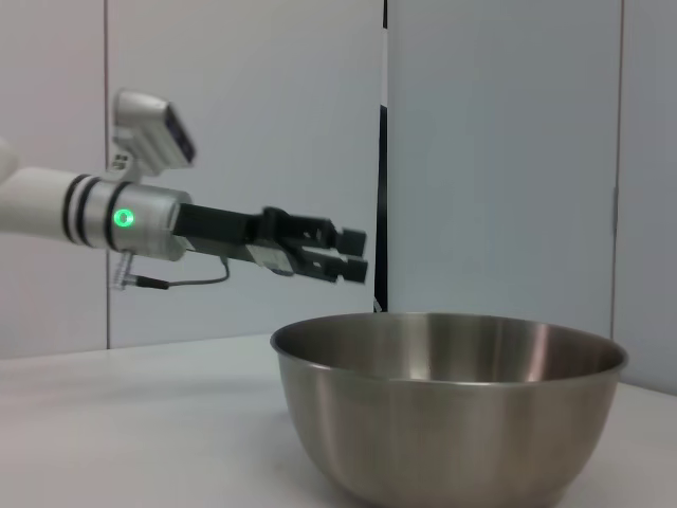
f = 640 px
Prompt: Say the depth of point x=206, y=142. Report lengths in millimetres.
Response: 851 mm

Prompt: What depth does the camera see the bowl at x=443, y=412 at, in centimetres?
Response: 31.1 cm

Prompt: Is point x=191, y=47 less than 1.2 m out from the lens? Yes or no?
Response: Yes

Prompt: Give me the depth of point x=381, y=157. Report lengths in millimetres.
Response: 1027 mm

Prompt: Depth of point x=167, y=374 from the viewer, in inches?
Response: 27.2 in

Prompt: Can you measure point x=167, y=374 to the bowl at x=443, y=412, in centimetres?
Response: 45.1 cm

